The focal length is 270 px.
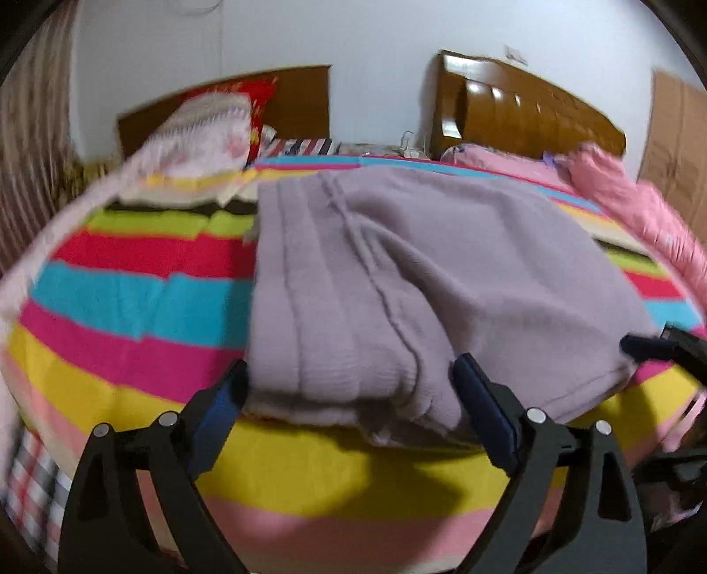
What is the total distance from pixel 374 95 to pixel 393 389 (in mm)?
1647

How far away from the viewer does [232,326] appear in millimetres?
160

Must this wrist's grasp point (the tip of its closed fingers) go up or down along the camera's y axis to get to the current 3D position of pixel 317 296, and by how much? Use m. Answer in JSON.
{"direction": "up", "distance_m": 0.033}

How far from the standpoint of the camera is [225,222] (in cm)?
25.9

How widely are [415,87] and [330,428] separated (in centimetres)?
170.5

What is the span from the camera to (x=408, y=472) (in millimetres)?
97

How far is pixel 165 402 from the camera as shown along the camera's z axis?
11.5cm

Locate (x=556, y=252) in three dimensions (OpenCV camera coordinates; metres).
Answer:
(0.153, -0.029, 0.161)

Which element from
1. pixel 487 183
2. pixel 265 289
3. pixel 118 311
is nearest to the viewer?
pixel 265 289

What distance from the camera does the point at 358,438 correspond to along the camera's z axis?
0.361ft

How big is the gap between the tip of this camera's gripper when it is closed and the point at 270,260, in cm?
6.5

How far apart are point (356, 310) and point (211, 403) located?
66mm

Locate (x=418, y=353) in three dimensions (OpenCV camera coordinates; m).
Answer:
(0.024, 0.023, 0.096)

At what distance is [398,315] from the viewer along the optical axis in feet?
0.360

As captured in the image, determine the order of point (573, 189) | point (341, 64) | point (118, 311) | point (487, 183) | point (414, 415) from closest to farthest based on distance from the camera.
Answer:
point (414, 415)
point (118, 311)
point (487, 183)
point (573, 189)
point (341, 64)

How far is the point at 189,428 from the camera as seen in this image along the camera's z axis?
6.2 centimetres

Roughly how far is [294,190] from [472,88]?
1.556 meters

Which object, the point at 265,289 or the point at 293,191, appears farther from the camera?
the point at 293,191

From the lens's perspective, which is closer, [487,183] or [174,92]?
[487,183]

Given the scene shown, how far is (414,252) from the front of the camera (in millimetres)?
133

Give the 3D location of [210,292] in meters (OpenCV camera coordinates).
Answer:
(-0.104, 0.001, 0.181)

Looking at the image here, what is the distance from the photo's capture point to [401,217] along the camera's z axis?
0.502 ft

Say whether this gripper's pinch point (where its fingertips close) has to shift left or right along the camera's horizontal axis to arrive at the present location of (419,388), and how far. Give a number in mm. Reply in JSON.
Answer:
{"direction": "right", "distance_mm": 23}

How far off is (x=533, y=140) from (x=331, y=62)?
1.286 metres

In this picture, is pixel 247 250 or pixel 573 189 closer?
pixel 247 250

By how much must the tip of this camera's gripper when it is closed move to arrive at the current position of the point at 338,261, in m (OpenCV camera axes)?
(-0.007, -0.049, 0.002)

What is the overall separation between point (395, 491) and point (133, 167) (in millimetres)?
1519
